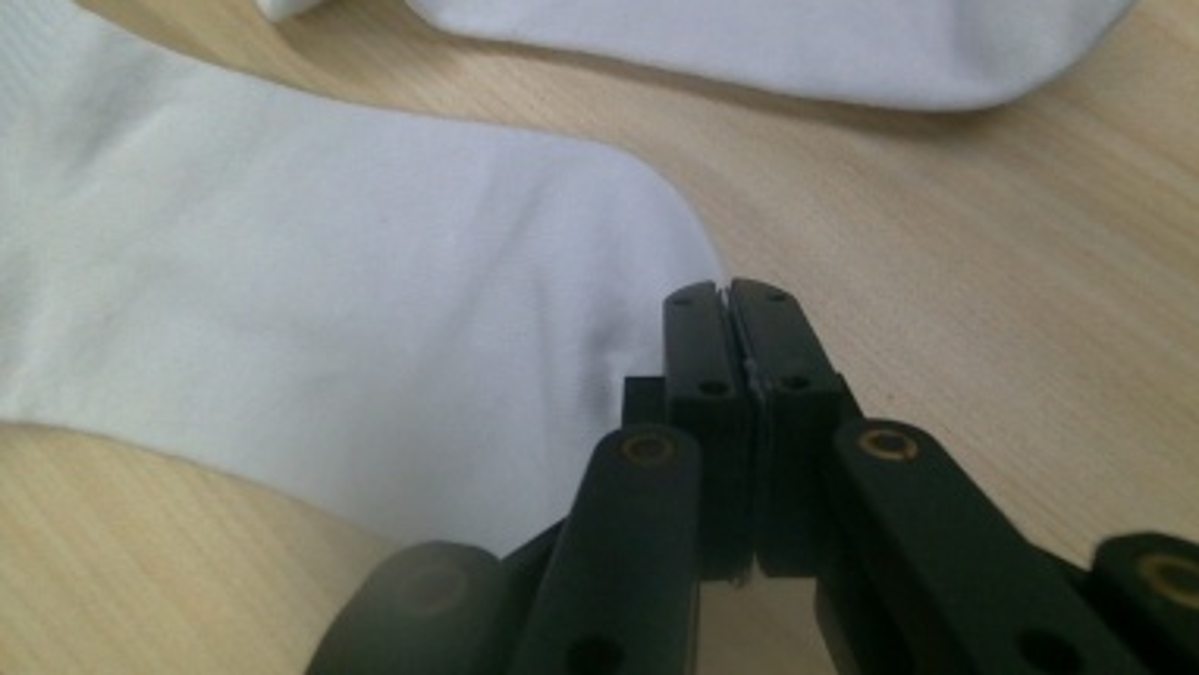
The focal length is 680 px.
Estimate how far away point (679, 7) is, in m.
0.153
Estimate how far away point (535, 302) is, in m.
0.128
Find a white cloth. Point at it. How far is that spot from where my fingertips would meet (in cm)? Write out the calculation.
Where the fingertips would meet: at (718, 337), depth ≈ 11.2 cm
White cloth: at (334, 290), depth ≈ 13.9 cm
Forward = object depth - fingertip depth = 13.9 - 11.2 = 2.7 cm
Right of the fingertips ≈ -7.6 cm
Down from the fingertips ≈ -0.8 cm
Distance = sqrt(forward^2 + right^2 + down^2) = sqrt(2.7^2 + (-7.6)^2 + (-0.8)^2) = 8.1 cm
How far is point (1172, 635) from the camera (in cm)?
4.9
